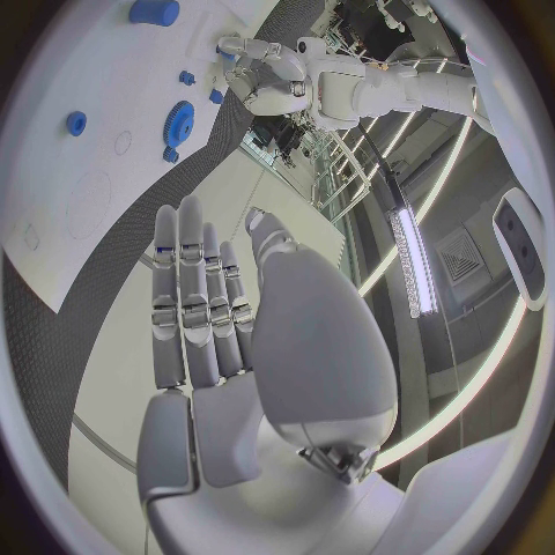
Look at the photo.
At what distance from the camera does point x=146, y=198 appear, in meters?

0.216 m

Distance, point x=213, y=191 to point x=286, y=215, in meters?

0.622 m

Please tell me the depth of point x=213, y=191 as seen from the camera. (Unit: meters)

1.091 m

